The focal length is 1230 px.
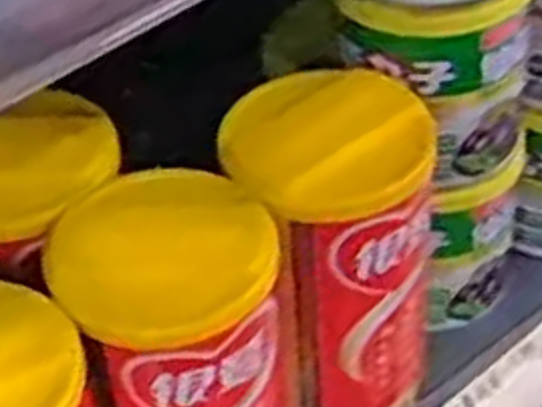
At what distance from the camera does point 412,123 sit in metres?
0.387

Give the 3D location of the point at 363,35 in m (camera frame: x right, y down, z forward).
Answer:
(0.030, -0.054, 0.404)

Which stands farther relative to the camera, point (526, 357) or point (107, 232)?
point (526, 357)

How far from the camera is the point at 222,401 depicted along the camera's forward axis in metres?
0.352

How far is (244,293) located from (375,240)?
0.188ft

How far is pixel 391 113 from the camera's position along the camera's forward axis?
0.388m

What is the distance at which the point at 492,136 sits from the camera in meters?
0.428

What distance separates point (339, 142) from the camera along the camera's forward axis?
0.378 metres

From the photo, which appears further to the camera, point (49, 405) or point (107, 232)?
point (107, 232)

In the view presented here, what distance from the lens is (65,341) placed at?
12.67 inches

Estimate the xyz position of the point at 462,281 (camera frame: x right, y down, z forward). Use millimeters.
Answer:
(72, 29, 466)

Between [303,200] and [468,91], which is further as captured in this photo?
[468,91]

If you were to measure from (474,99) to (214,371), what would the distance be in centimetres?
13.8

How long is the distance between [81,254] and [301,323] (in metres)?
0.086

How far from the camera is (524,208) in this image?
50.0 centimetres

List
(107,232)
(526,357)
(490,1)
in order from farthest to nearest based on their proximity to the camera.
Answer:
1. (526,357)
2. (490,1)
3. (107,232)

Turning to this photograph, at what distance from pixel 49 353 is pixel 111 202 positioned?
0.056 m

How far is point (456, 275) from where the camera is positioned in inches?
18.25

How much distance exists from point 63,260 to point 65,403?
44mm

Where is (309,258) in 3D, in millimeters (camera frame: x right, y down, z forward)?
(12, 17, 375)

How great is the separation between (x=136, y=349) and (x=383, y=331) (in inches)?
4.19

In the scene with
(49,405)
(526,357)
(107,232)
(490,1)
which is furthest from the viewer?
(526,357)

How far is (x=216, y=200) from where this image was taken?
36.1 cm
